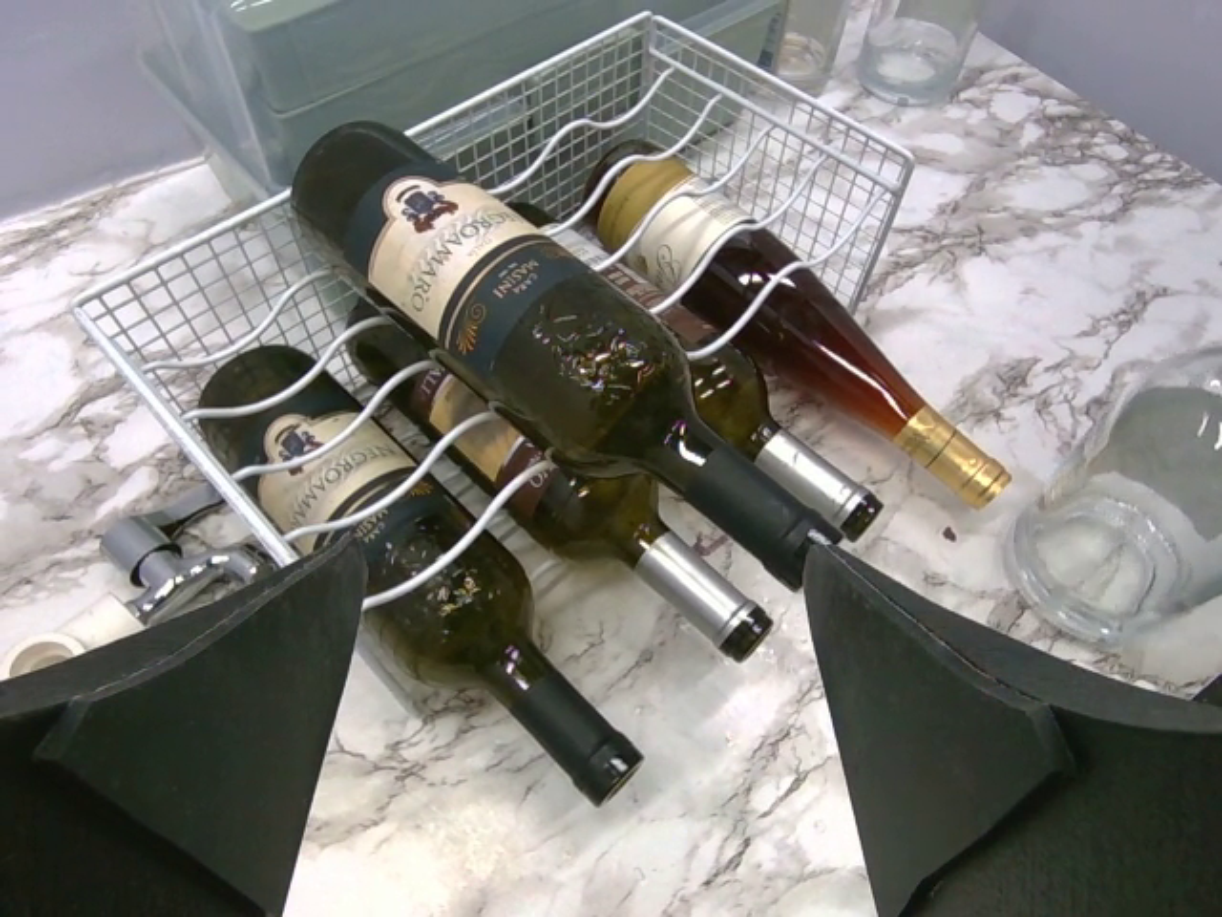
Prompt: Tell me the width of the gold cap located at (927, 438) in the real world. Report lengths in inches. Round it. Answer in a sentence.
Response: The gold cap located at (927, 438) is approximately 1 inch in width.

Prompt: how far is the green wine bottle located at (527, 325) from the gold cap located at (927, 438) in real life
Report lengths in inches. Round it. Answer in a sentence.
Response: The actual distance between the gold cap located at (927, 438) and the green wine bottle located at (527, 325) is close to 10 inches.

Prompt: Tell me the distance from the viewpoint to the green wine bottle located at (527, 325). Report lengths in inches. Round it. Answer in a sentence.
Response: Along the camera's viewing axis, the green wine bottle located at (527, 325) is 12 inches out.

